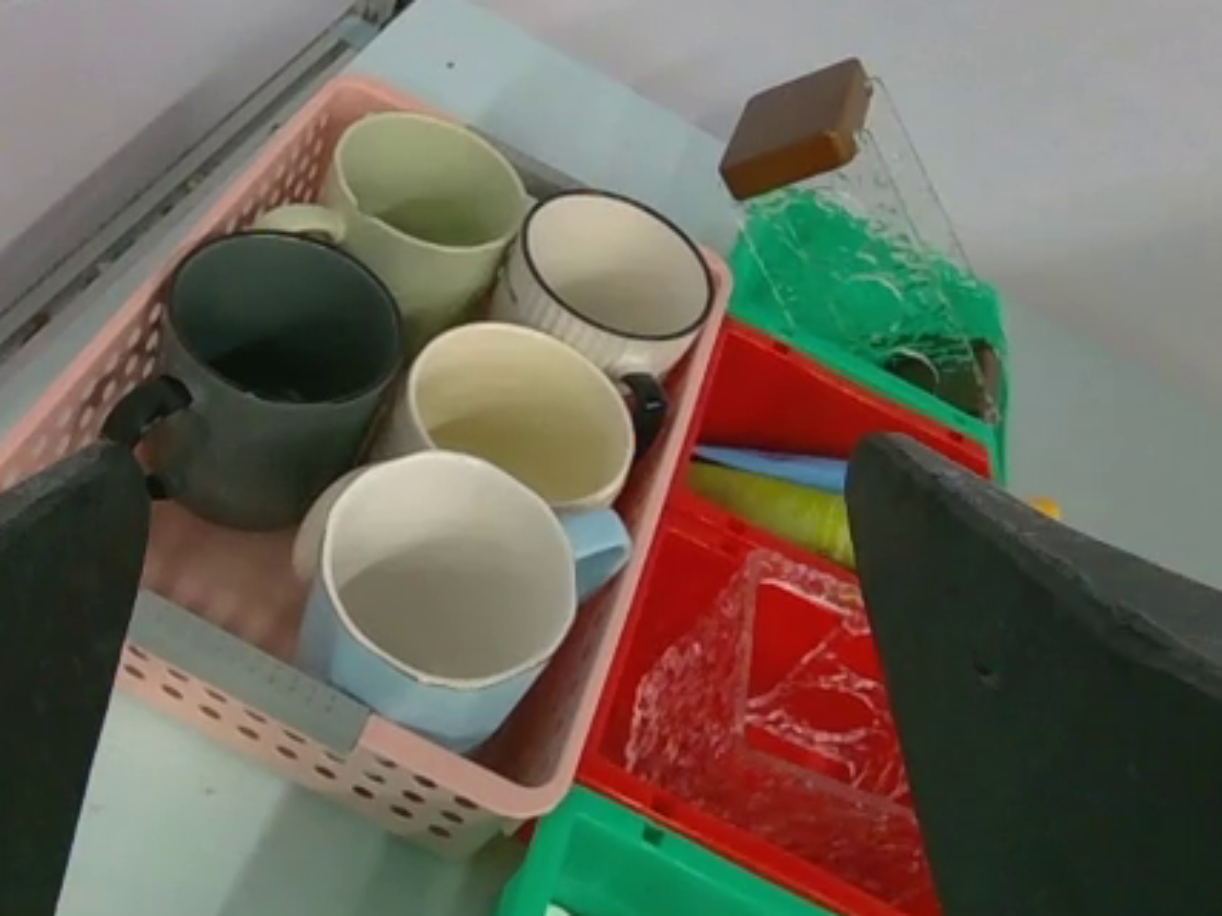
Looking at this photo, is the white mug at (439, 605) or the dark mug at (279, 319) farther from where the picture was taken?
the dark mug
For a 20 cm opening, is the dark mug at (279, 319) narrow enough? True or false?
true
I'm curious how long the dark mug at (279, 319) is.
11.5 cm
